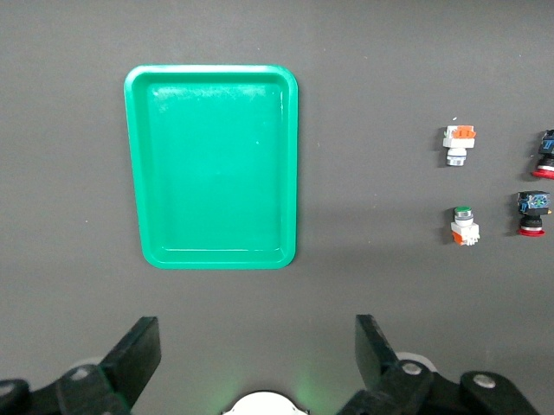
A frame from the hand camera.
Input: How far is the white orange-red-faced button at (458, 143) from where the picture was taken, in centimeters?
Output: 53.1 cm
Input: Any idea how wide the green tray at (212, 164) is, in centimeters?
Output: 26.5 cm
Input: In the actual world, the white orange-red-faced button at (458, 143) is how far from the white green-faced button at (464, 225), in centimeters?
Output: 14.0 cm
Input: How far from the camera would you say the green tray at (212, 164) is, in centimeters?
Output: 56.3 cm
